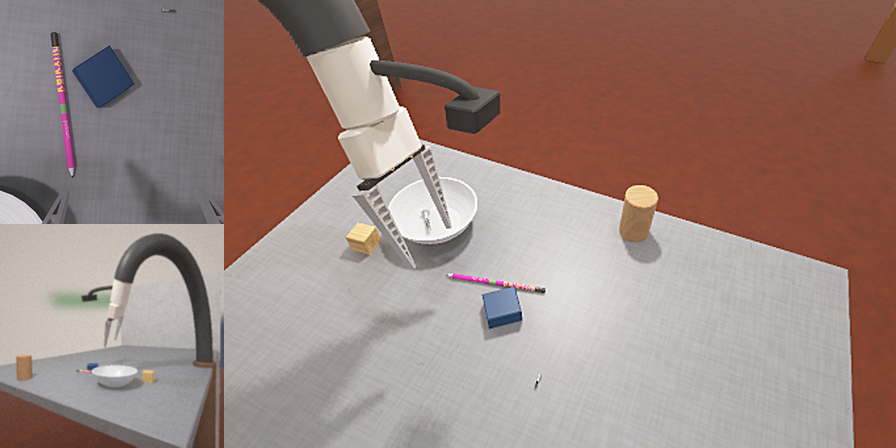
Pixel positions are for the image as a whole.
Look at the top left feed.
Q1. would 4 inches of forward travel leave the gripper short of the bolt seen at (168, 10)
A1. Yes.

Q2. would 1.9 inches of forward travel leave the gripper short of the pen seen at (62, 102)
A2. Yes.

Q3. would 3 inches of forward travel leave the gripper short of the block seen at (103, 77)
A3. Yes.

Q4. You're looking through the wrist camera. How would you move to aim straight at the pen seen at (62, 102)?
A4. Jog 2.5 inches left and 0.8 inches up.

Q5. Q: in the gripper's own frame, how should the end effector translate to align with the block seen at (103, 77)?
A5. Slide 0.9 inches left and 1.8 inches up.

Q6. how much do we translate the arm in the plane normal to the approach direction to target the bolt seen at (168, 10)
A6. 1.8 inches right and 4.2 inches up in the tool frame.

